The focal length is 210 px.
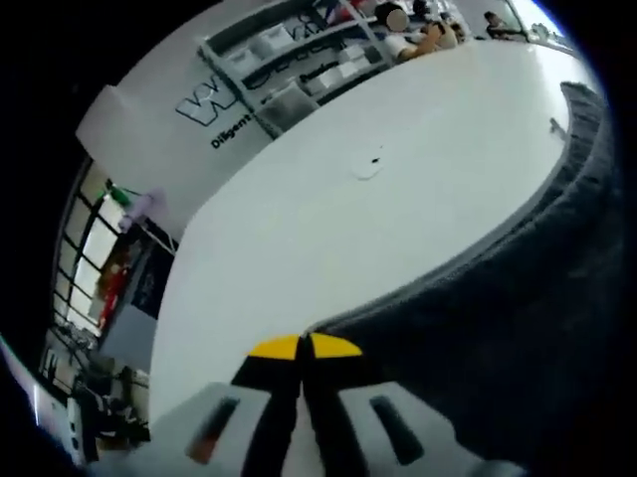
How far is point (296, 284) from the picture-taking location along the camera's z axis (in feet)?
0.600

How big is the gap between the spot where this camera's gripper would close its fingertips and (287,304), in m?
0.054

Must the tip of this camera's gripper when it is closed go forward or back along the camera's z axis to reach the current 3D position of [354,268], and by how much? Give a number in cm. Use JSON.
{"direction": "forward", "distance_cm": 3.3}

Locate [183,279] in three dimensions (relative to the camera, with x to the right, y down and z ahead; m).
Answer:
(-0.273, 0.086, 0.374)

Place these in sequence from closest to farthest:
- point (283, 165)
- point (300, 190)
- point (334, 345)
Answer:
point (334, 345) → point (300, 190) → point (283, 165)

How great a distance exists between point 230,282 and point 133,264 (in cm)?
199.2

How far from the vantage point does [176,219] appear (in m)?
1.958

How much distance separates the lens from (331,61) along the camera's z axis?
1881 mm

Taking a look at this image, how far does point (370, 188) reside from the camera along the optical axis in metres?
0.208

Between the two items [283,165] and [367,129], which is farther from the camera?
[283,165]

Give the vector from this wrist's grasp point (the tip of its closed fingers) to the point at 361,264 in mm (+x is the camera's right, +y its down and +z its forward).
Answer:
(40, -31, 32)

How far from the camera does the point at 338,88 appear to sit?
1.919 meters

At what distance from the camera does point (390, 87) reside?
435mm

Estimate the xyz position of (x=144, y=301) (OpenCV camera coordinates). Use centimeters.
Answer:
(-139.4, 51.9, 125.5)

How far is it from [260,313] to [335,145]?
0.293 m

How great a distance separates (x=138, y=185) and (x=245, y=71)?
1.587m

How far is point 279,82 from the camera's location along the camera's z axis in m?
1.850

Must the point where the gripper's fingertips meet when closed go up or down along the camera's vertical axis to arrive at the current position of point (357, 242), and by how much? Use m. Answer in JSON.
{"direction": "up", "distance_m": 0.047}

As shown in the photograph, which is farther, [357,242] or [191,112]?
[191,112]

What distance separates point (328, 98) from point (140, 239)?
2.510 meters

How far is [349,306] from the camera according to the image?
0.139 m

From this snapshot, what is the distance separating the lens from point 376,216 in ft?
0.586

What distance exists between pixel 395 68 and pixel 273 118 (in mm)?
837

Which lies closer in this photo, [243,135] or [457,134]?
[457,134]

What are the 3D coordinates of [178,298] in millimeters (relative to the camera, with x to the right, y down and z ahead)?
(-261, 116, 333)

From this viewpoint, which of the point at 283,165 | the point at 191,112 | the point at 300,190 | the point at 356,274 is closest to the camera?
the point at 356,274

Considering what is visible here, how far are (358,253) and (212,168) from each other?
90.88 inches
